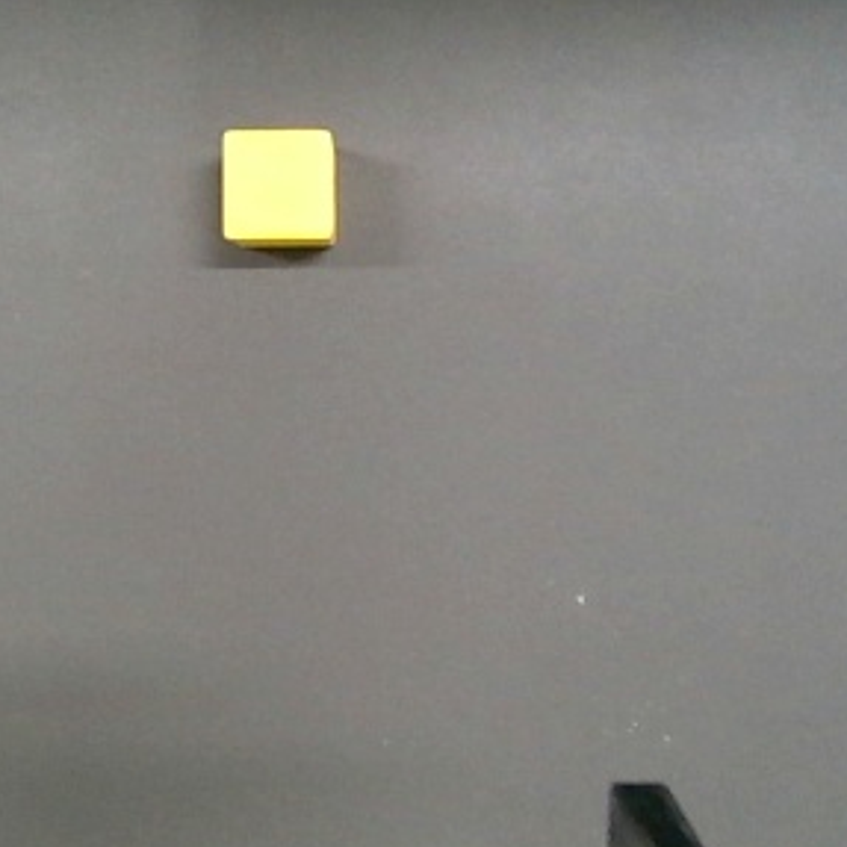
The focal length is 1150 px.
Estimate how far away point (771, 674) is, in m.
0.583
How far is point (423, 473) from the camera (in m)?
0.580
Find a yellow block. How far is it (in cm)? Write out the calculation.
Pixel: (275, 172)
Edge pixels: (278, 131), (278, 246)
Apparent size = 246 - 131 = 115 px
Physical size: about 5.2 cm
Distance from the camera = focal length * physical size / apparent size = 1150 * 5.2 / 115 = 52.0 cm
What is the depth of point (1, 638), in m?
0.595
